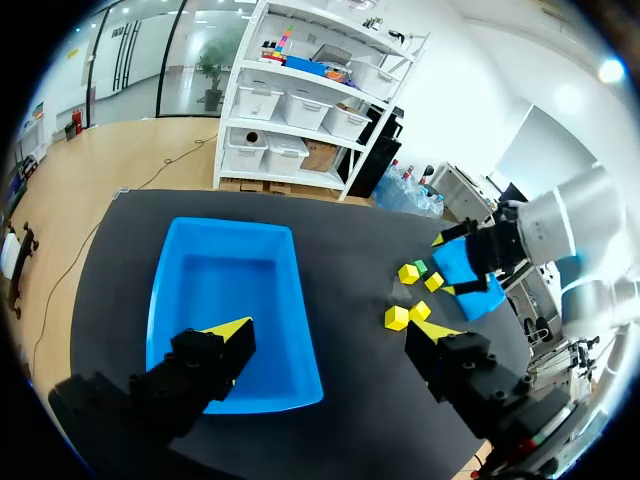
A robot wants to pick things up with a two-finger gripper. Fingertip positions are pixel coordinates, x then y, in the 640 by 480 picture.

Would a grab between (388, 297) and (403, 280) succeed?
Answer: No

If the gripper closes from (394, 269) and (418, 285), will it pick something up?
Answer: Yes

